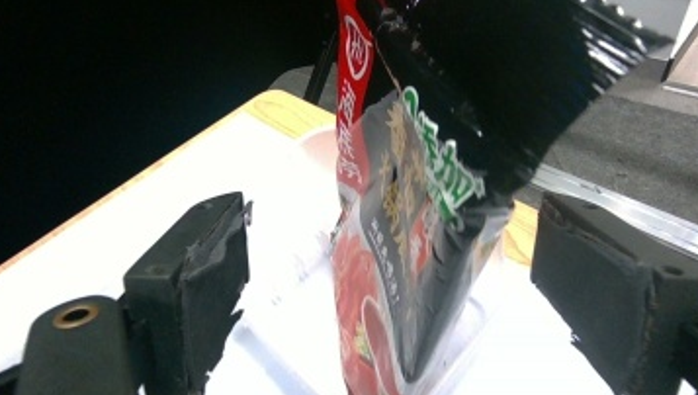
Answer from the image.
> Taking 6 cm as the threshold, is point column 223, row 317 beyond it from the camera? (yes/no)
yes
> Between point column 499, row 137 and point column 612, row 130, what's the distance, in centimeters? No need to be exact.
about 135 cm
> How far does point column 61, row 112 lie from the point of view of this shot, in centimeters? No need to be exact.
about 101 cm
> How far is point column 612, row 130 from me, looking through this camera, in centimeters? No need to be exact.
about 120 cm
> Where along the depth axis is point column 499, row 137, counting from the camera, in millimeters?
about 81 mm
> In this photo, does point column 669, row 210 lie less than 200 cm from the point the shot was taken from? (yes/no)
yes
